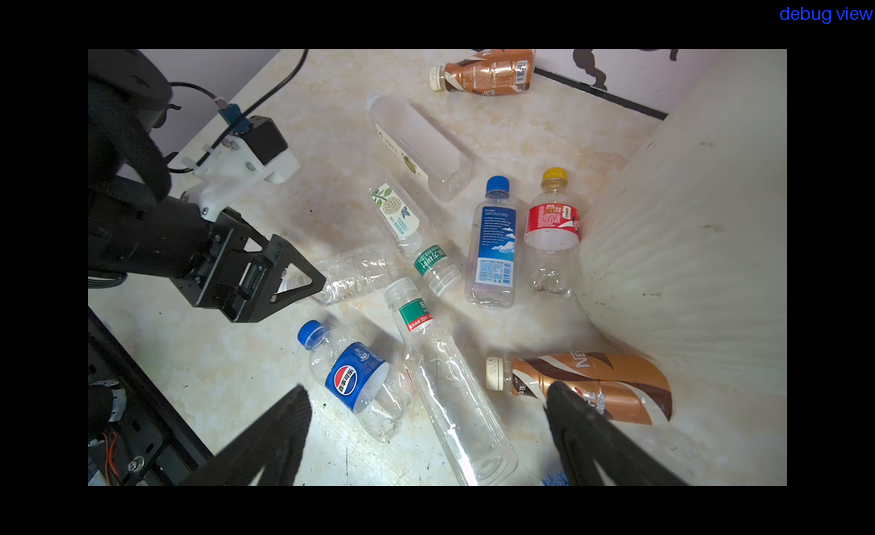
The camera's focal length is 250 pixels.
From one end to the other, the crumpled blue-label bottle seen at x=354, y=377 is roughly 15.5 cm.
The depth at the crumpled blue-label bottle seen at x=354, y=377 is 25.4 cm.
